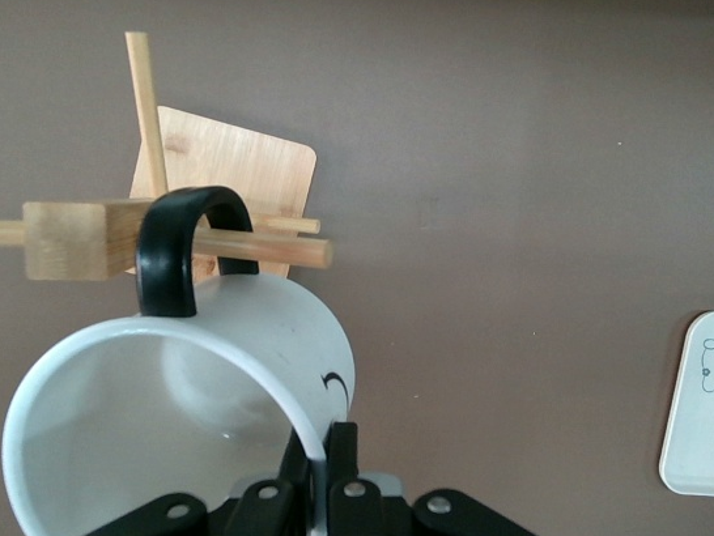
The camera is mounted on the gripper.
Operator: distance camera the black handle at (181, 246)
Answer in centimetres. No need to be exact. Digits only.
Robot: 14
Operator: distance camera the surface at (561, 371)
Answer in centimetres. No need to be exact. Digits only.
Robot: 56
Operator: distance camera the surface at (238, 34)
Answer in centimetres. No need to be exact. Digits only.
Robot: 47
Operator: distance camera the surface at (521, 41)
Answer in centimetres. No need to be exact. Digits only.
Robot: 50
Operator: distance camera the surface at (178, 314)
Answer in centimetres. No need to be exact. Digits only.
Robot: 14
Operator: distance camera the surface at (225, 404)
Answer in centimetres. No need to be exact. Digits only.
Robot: 22
